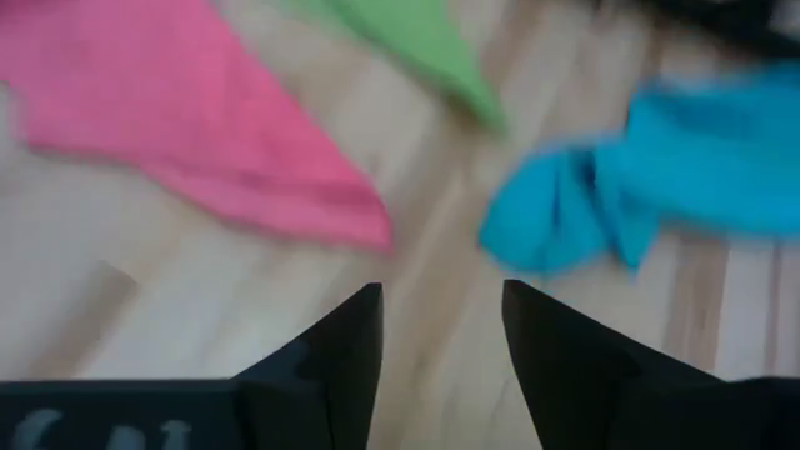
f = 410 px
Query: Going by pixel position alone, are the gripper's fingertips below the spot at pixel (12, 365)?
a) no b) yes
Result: a) no
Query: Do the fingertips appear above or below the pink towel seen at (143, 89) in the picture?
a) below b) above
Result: a) below
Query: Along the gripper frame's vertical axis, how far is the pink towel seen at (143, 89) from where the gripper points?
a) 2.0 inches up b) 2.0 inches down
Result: a) 2.0 inches up
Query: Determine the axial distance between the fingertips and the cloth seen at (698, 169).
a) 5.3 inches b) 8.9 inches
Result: b) 8.9 inches
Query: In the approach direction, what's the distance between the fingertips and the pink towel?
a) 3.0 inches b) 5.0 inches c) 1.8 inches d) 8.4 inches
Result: d) 8.4 inches
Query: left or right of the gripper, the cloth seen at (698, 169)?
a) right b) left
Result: a) right
